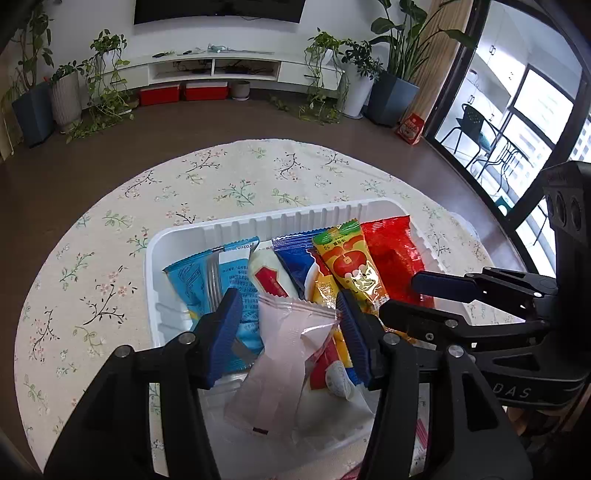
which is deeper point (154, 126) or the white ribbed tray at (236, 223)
point (154, 126)
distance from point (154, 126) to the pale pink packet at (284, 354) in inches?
63.6
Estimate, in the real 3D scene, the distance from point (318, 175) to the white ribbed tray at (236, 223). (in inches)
6.6
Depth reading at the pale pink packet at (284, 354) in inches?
4.1
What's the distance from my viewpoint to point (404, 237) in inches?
8.0
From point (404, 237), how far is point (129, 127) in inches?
66.8
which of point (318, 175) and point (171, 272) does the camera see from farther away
point (318, 175)
